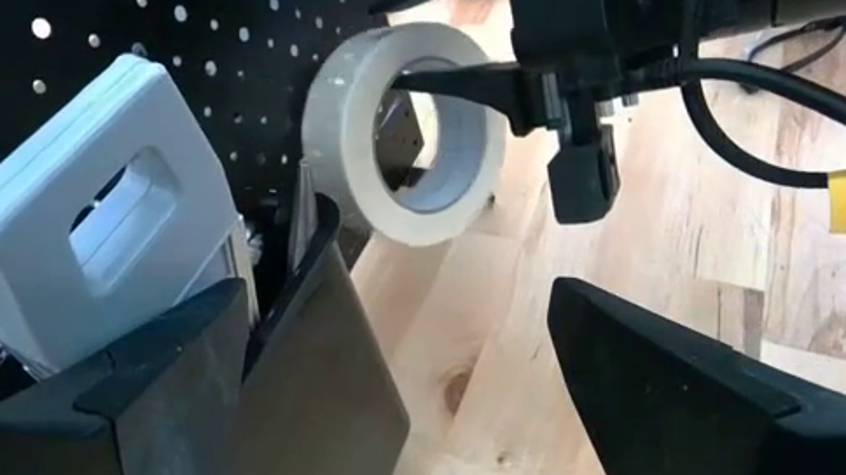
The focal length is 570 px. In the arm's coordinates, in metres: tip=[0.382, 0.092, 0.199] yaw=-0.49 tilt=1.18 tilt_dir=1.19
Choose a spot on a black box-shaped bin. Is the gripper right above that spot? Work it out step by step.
Black box-shaped bin: pixel (327, 392)
Spot straight below the gripper: below the picture
Gap right in the picture ≈ -0.036 m
Gap up in the picture ≈ 0.021 m
Picture right, in the arm's axes = (cos(yaw), sin(yaw)) = (cos(-0.49), sin(-0.49)) = (0.882, -0.471)
Picture up, in the arm's axes = (-sin(yaw), cos(yaw)) = (0.471, 0.882)
Move = gap right × picture right + gap up × picture up = -0.036 × (0.882, -0.471) + 0.021 × (0.471, 0.882) = (-0.022, 0.035) m
Goal = tip + move = (0.382, 0.092) + (-0.022, 0.035) = (0.360, 0.127) m
Distance to move = √((-0.022)² + 0.035²) = 0.041 m
Lined up (within 0.02 m)? 0.041 ≥ 0.02, so no
